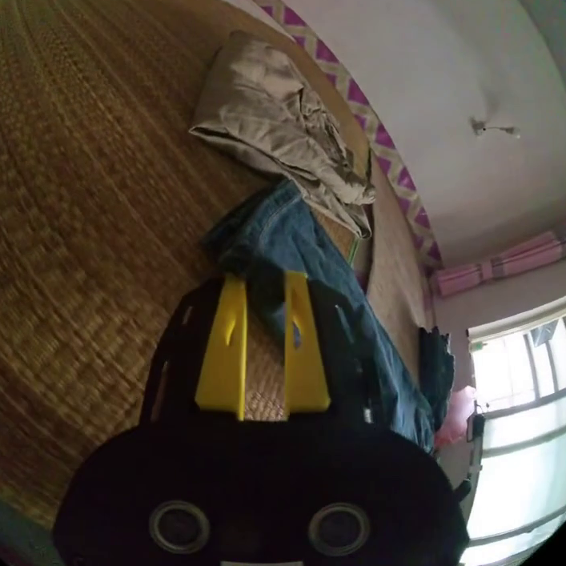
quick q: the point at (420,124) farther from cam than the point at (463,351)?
no

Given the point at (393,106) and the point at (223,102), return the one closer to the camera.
the point at (223,102)

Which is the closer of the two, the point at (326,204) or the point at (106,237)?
the point at (106,237)

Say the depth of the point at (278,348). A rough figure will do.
around 255 mm

